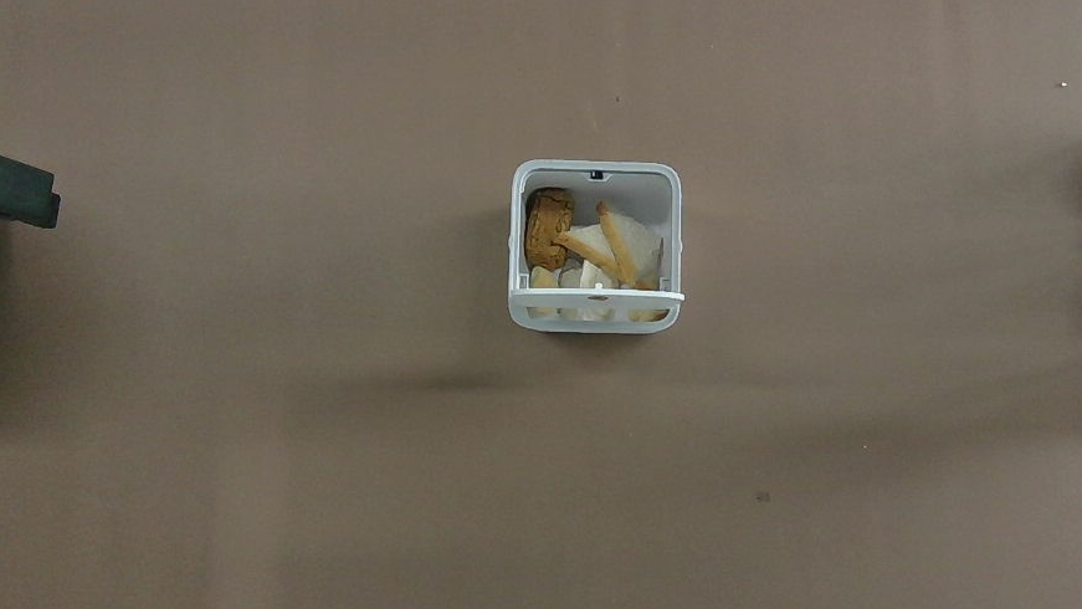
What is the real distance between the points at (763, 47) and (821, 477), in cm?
45.5
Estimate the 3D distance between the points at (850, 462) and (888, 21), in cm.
47.0
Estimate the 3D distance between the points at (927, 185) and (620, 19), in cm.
37.2
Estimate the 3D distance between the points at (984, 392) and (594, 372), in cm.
39.6
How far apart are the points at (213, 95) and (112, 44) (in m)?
0.13
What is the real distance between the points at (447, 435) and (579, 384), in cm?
14.1
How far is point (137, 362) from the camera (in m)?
0.85
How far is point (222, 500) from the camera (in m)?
0.83
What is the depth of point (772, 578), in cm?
84.1
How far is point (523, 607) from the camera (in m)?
0.83
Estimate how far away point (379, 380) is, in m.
0.86
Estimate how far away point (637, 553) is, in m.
0.84
